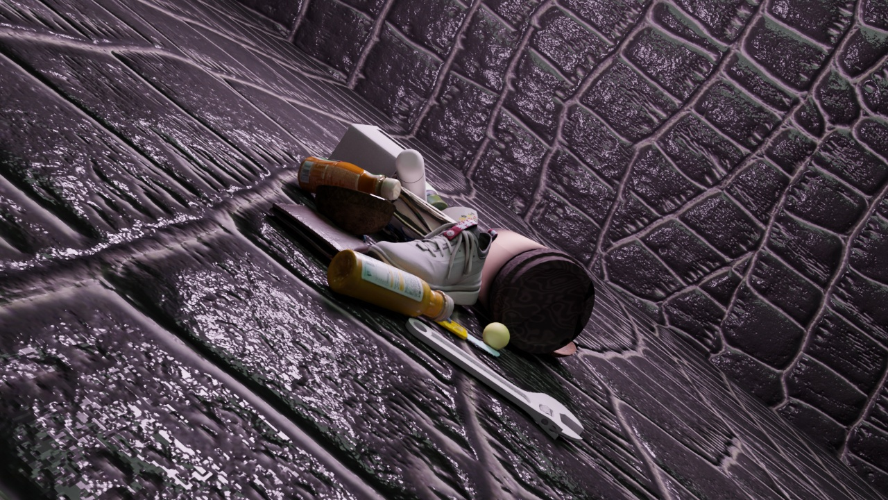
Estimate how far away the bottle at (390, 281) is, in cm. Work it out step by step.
Opposite edges: (328, 267), (453, 308)
Actual size ≈ 16.6 cm
Size in pixels = √((453 - 328)² + (308 - 267)²) = 132 px
Focal length ≈ 640 px
Depth = focal length · actual size / size in pixels = 640 · 16.6 / 132 = 80.5 cm
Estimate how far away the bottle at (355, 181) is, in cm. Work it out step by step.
Opposite edges: (298, 171), (401, 189)
Actual size ≈ 16.6 cm
Size in pixels = √((401 - 298)² + (189 - 171)²) = 105 px
Depth = focal length · actual size / size in pixels = 640 · 16.6 / 105 = 101.2 cm
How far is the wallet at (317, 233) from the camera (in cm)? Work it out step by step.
Opposite edges: (276, 202), (352, 249)
Actual size ≈ 11.9 cm
Size in pixels = √((352 - 276)² + (249 - 202)²) = 89 px
Depth = focal length · actual size / size in pixels = 640 · 11.9 / 89 = 85.6 cm
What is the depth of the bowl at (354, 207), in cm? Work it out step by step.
Opposite edges: (314, 197), (391, 219)
Actual size ≈ 11.9 cm
Size in pixels = √((391 - 314)² + (219 - 197)²) = 80 px
Depth = focal length · actual size / size in pixels = 640 · 11.9 / 80 = 95.2 cm
